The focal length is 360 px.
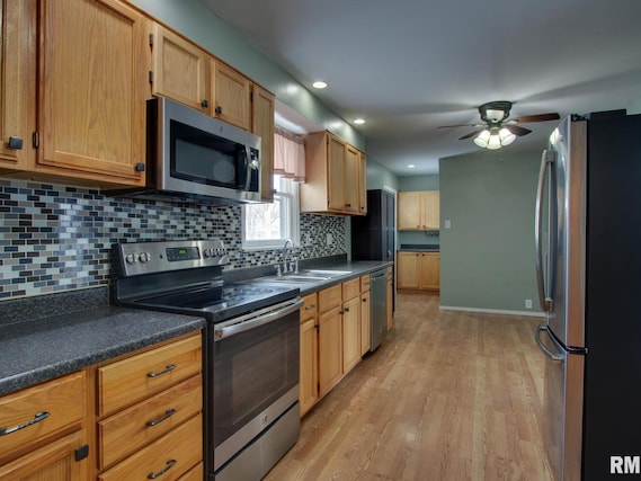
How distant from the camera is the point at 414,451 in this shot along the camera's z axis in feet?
6.73

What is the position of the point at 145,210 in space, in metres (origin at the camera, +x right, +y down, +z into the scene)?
(-0.90, -0.16, 1.88)

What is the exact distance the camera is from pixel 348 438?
2178 millimetres

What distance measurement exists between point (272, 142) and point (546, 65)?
83.8 inches

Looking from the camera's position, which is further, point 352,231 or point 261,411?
point 352,231

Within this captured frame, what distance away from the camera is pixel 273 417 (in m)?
1.88

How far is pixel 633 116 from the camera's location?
1498mm

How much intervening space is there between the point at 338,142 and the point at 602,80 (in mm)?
2251

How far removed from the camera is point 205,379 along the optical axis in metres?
1.47

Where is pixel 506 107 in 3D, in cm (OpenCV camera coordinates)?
(177, -126, 345)

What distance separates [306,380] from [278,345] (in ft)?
1.80

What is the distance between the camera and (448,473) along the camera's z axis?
1.86 metres

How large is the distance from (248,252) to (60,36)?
1721 millimetres

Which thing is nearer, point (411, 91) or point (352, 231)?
point (411, 91)

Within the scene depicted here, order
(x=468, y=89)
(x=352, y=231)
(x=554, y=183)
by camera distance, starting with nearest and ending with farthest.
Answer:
(x=554, y=183) < (x=468, y=89) < (x=352, y=231)

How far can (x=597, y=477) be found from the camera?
1.56 metres

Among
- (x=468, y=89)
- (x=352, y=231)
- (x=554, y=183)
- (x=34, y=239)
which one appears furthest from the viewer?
(x=352, y=231)

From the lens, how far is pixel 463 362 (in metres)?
3.47

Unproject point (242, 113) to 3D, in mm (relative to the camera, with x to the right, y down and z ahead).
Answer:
(-456, -747, 2142)

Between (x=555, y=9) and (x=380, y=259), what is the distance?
3222 mm

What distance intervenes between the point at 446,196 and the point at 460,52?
3529mm

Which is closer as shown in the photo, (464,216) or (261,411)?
(261,411)

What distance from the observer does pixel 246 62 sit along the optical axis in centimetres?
238
